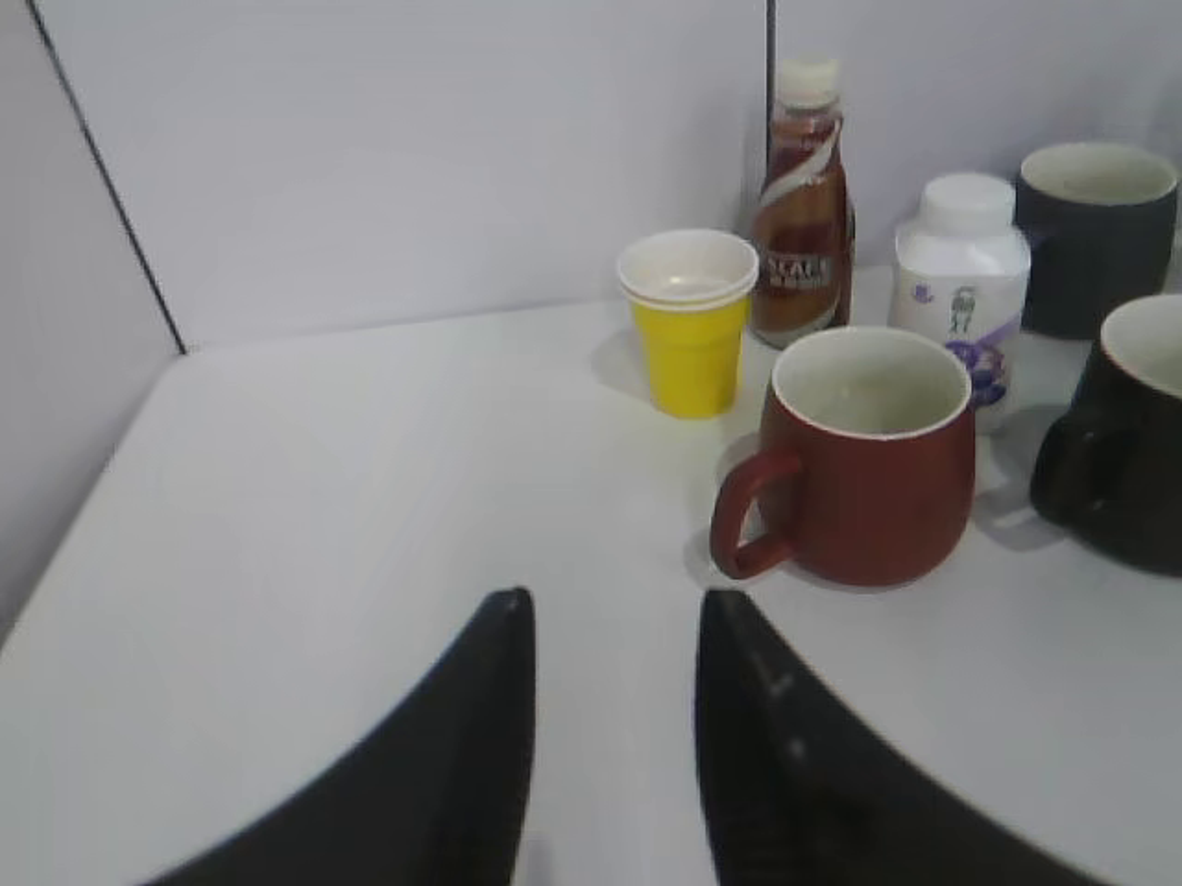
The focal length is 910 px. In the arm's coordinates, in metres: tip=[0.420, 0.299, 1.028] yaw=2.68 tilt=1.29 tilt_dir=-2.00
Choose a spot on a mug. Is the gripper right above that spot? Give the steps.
Mug: pixel (859, 471)
Spot straight below the gripper: below the picture
Error right in the picture ≈ 0.086 m
Error up in the picture ≈ 0.189 m
Picture right, in the arm's axes = (cos(yaw), sin(yaw)) = (cos(2.68), sin(2.68)) = (-0.895, 0.445)
Picture up, in the arm's axes = (-sin(yaw), cos(yaw)) = (-0.445, -0.895)
Move = error right × picture right + error up × picture up = 0.086 × (-0.895, 0.445) + 0.189 × (-0.445, -0.895) = (-0.161, -0.131) m
Goal = tip + move = (0.420, 0.299) + (-0.161, -0.131) = (0.259, 0.168) m
Distance to move = √((-0.161)² + (-0.131)²) = 0.208 m
Lined up (within 0.02 m)? 0.208 ≥ 0.02, so no
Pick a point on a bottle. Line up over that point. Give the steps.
Bottle: pixel (963, 268)
Spot straight below the gripper: below the picture
Error right in the picture ≈ 0.153 m
Error up in the picture ≈ 0.295 m
Picture right, in the arm's axes = (cos(yaw), sin(yaw)) = (cos(2.68), sin(2.68)) = (-0.895, 0.445)
Picture up, in the arm's axes = (-sin(yaw), cos(yaw)) = (-0.445, -0.895)
Move = error right × picture right + error up × picture up = 0.153 × (-0.895, 0.445) + 0.295 × (-0.445, -0.895) = (-0.268, -0.196) m
Goal = tip + move = (0.420, 0.299) + (-0.268, -0.196) = (0.152, 0.103) m
Distance to move = √((-0.268)² + (-0.196)²) = 0.332 m
Lined up already (within 0.02 m)? 0.332 ≥ 0.02, so no
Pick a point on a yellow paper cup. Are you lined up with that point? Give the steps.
Yellow paper cup: pixel (695, 305)
Spot straight below the gripper: below the picture
Error right in the picture ≈ 0.033 m
Error up in the picture ≈ 0.308 m
Picture right, in the arm's axes = (cos(yaw), sin(yaw)) = (cos(2.68), sin(2.68)) = (-0.895, 0.445)
Picture up, in the arm's axes = (-sin(yaw), cos(yaw)) = (-0.445, -0.895)
Move = error right × picture right + error up × picture up = 0.033 × (-0.895, 0.445) + 0.308 × (-0.445, -0.895) = (-0.167, -0.261) m
Goal = tip + move = (0.420, 0.299) + (-0.167, -0.261) = (0.253, 0.038) m
Distance to move = √((-0.167)² + (-0.261)²) = 0.310 m
Lined up (within 0.02 m)? 0.310 ≥ 0.02, so no
